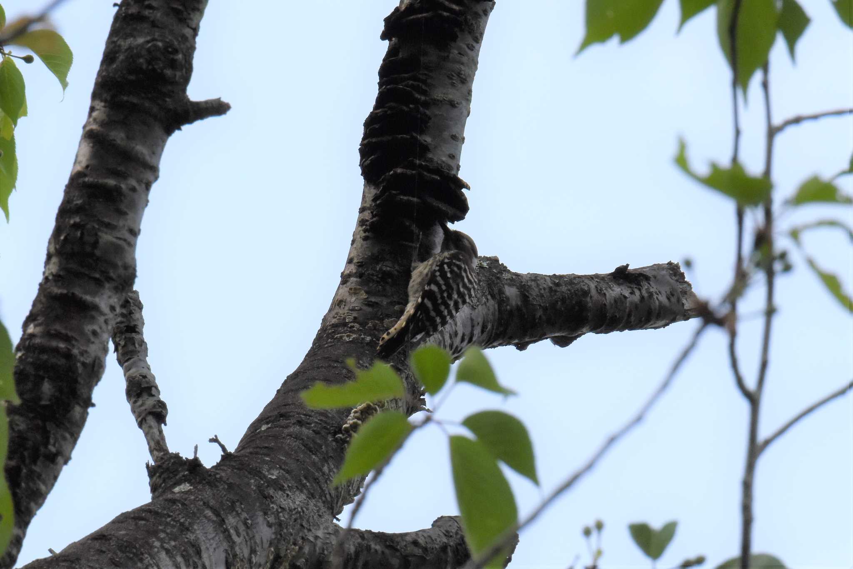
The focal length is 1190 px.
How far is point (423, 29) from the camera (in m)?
1.06
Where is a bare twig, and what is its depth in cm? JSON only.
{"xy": [140, 375], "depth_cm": 87.4}
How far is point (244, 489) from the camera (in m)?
0.75
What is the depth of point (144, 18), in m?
0.66
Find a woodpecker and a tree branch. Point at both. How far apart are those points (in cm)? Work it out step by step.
Woodpecker: pixel (434, 292), depth: about 102.5 cm
Tree branch: pixel (566, 305), depth: about 110.3 cm
Gap in the image plane: about 12.4 cm
Depth gap = 110.3 - 102.5 = 7.8 cm
Total distance = sqrt(gap in the image plane^2 + depth gap^2) = sqrt(12.4^2 + 7.8^2) = 14.6 cm
